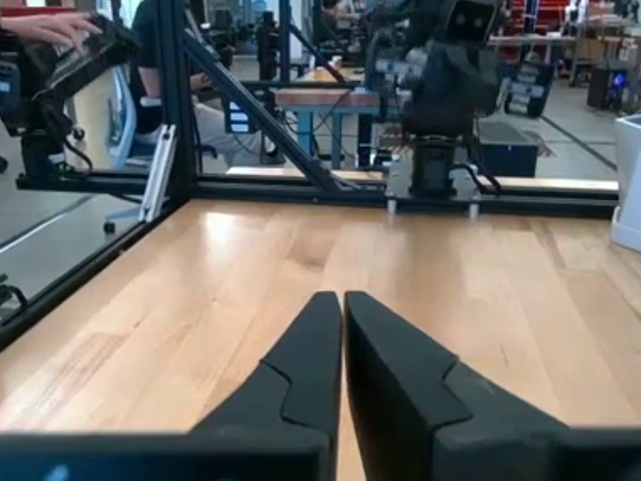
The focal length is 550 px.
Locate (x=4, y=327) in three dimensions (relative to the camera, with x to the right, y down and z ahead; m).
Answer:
(-0.269, 0.074, 0.450)

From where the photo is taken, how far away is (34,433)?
343mm

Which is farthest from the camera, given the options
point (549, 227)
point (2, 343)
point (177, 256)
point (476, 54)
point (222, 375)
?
point (549, 227)

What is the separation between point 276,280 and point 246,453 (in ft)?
1.703

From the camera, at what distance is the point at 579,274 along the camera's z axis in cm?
56.8

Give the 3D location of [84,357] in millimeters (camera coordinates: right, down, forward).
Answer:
(-186, 92, 422)

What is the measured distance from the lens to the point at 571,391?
391 millimetres

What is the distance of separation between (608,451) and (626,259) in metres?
0.641

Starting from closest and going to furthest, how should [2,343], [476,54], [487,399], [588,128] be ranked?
[487,399] < [2,343] < [476,54] < [588,128]

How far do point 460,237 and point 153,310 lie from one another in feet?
1.199

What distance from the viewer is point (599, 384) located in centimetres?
40.0

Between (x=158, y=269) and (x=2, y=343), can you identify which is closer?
(x=2, y=343)

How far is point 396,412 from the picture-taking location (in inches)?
2.95

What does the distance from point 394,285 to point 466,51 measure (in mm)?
244

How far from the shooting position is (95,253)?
0.606m

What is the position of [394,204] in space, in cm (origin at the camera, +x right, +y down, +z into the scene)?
(9.9, -5.0, 75.0)

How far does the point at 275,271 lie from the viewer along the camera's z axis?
0.573 metres

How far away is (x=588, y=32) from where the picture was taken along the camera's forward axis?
16.363 feet

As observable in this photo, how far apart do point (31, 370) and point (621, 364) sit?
0.447 m

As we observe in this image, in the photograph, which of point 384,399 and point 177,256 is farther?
point 177,256

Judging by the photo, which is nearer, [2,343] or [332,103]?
[2,343]

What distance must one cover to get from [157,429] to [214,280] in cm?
21.8

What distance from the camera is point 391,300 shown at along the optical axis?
20.30 inches
